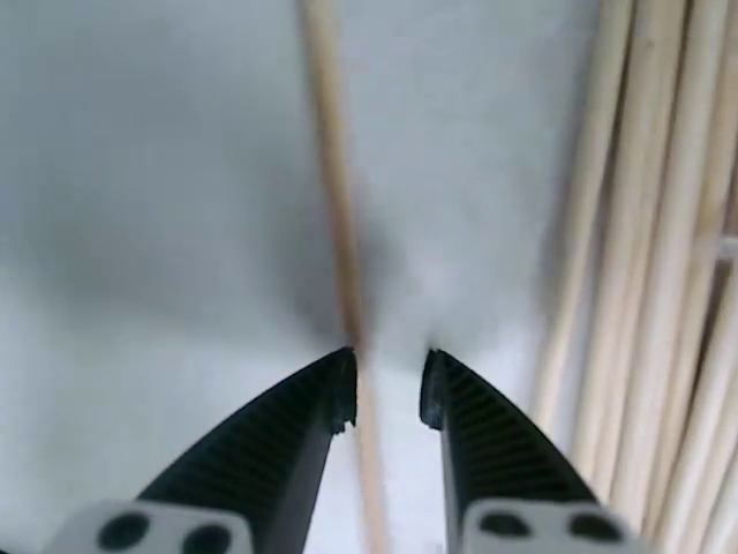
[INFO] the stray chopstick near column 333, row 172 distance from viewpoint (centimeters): 12.4
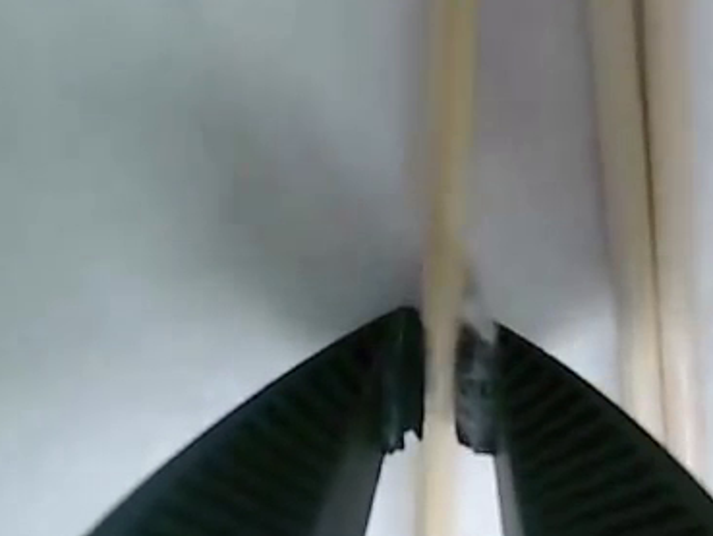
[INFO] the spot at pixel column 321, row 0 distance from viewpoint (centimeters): 12.1
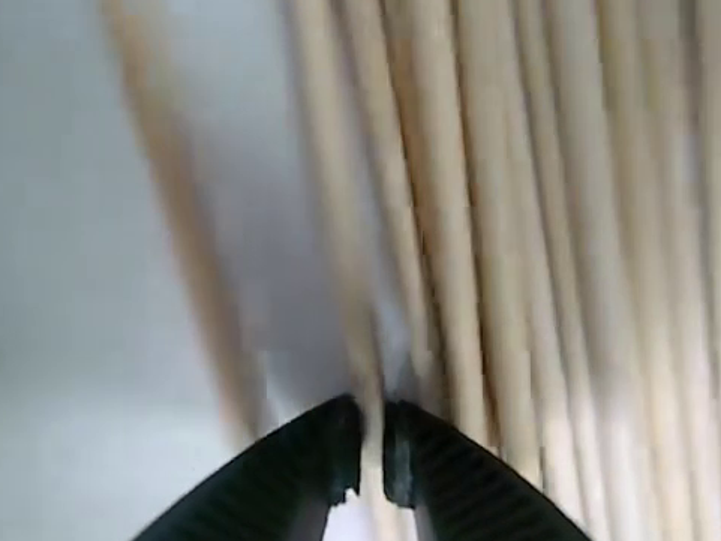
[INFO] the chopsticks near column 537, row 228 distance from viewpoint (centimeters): 12.2
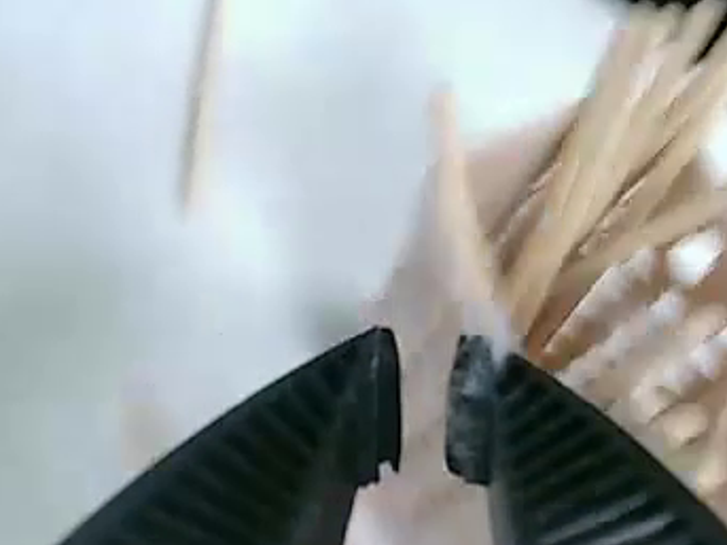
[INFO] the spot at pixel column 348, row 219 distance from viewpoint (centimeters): 37.8
